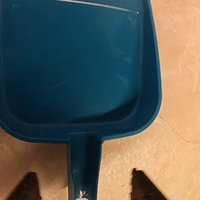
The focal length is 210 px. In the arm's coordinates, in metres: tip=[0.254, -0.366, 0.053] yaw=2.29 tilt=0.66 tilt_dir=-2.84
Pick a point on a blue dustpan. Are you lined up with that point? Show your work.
Blue dustpan: pixel (71, 66)
Going straight down, the gripper lands at: (72, 166)
Gap right in the image ~ 0.004 m
Gap up in the image ~ 0.065 m
Image right, in the arm's axes = (cos(yaw), sin(yaw)) = (cos(2.29), sin(2.29)) = (-0.659, 0.752)
Image up, in the arm's axes = (-sin(yaw), cos(yaw)) = (-0.752, -0.659)
Move = gap right * image right + gap up * image up = 0.004 * (-0.659, 0.752) + 0.065 * (-0.752, -0.659) = (-0.052, -0.040) m
New position = tip + move = (0.254, -0.366) + (-0.052, -0.040) = (0.202, -0.406) m
Distance to move = sqrt((-0.052)**2 + (-0.040)**2) = 0.066 m
Lined up (within 0.02 m)? 0.066 >= 0.02, so no
